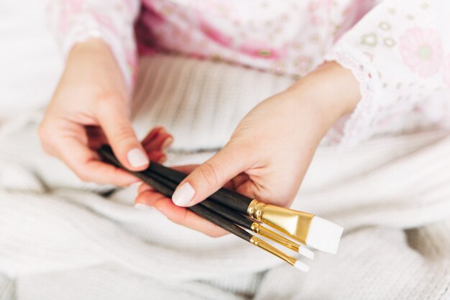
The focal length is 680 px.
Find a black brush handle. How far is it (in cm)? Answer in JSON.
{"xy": [169, 193], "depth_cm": 49.1}
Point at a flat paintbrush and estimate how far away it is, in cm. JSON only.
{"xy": [272, 214], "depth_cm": 43.8}
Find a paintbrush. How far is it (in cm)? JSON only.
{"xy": [213, 214], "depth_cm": 46.8}
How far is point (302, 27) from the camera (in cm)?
63.4
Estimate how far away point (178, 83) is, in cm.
65.6
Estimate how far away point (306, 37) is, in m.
0.640
